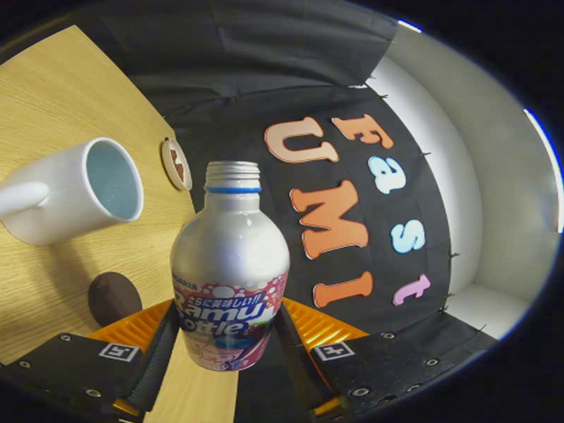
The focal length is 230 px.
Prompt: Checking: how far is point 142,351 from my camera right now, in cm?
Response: 6.4

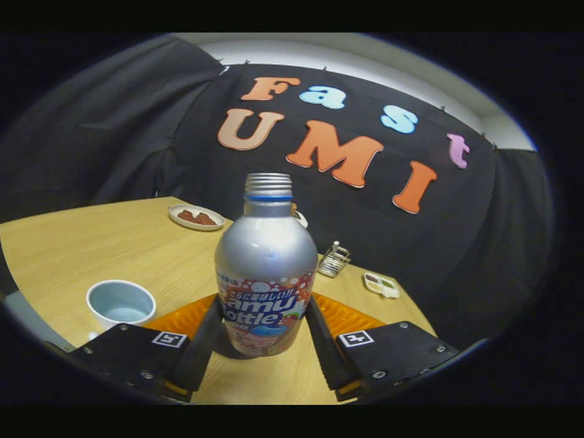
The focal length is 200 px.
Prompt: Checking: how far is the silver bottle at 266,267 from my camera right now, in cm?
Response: 9.9

